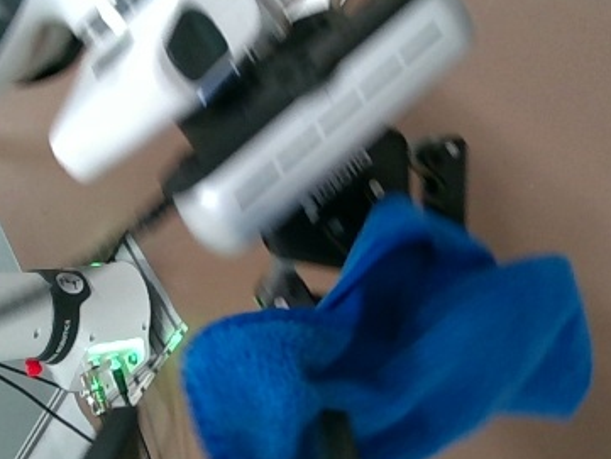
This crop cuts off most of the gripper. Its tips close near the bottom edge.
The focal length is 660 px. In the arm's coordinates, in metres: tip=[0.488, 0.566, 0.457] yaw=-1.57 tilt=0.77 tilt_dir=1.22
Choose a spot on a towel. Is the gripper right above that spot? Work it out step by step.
Towel: at (405, 341)
Going straight down, the gripper lands at: (230, 446)
Error right in the image: about 0.020 m
Error up in the image: about 0.023 m
Image right, in the arm's axes = (cos(yaw), sin(yaw)) = (cos(-1.57), sin(-1.57)) = (0.001, -1.000)
Image up, in the arm's axes = (-sin(yaw), cos(yaw)) = (1.000, 0.001)
Move = error right * image right + error up * image up = 0.020 * (0.001, -1.000) + 0.023 * (1.000, 0.001) = (0.023, -0.020) m
Goal = tip + move = (0.488, 0.566) + (0.023, -0.020) = (0.511, 0.546) m
Length of the move = sqrt(0.023^2 + (-0.020)^2) = 0.030 m
Lined up (within 0.02 m)? 0.030 >= 0.02, so no
